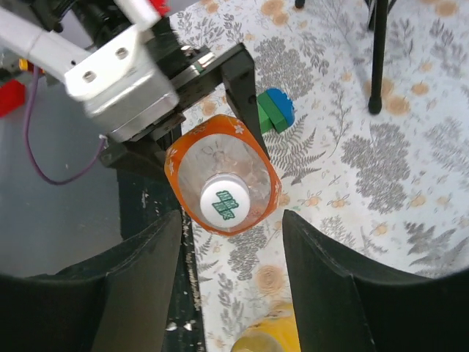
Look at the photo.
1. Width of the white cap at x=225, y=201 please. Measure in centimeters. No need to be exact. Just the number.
3
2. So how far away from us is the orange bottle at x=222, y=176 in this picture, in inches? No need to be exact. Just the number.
7
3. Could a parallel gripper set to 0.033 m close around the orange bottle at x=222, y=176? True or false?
False
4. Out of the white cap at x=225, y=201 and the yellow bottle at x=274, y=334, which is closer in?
white cap
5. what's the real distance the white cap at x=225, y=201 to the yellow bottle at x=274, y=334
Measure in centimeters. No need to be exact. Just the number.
13
